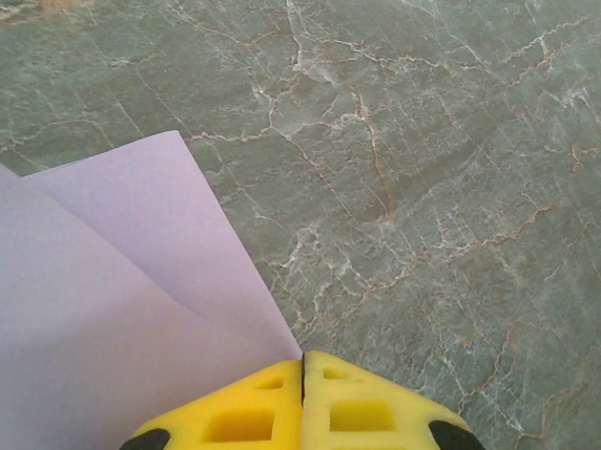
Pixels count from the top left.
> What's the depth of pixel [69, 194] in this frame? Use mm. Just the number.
88
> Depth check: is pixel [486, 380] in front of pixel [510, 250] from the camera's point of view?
Yes.
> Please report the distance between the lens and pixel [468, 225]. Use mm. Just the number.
136
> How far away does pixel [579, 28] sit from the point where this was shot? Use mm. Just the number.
215
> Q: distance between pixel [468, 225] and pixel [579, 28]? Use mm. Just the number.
160
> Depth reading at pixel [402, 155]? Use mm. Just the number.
133
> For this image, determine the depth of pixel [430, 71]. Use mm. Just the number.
152
